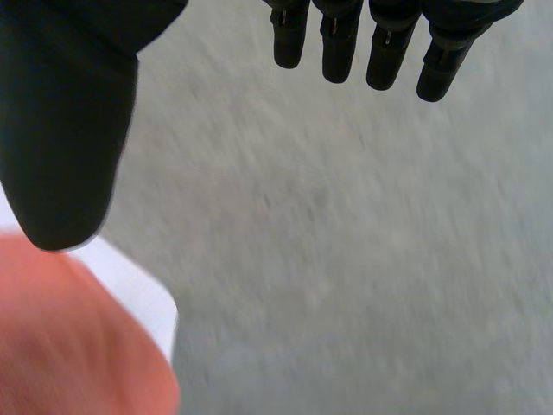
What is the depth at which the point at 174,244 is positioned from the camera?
0.53 metres

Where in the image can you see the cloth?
[70,347]

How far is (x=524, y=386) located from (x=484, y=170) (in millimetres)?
503

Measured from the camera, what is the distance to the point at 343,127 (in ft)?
1.75

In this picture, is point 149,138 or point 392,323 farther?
point 392,323

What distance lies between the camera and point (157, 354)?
28.9cm

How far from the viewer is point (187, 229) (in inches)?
20.66

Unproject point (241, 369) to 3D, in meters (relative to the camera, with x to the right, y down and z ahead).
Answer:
(-0.057, 0.292, 0.599)

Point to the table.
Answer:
(139, 290)

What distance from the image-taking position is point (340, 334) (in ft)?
2.03

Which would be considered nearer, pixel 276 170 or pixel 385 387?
pixel 276 170

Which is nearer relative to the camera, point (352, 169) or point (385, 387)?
point (352, 169)

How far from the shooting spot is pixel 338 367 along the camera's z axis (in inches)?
25.00

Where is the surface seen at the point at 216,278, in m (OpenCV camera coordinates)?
(-0.092, 0.120, 0.552)

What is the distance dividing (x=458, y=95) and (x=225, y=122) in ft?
1.25

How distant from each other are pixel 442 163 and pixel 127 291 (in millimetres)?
531

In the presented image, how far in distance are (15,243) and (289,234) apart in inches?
14.65

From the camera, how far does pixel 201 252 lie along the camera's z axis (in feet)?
1.76

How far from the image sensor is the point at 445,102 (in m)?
0.55
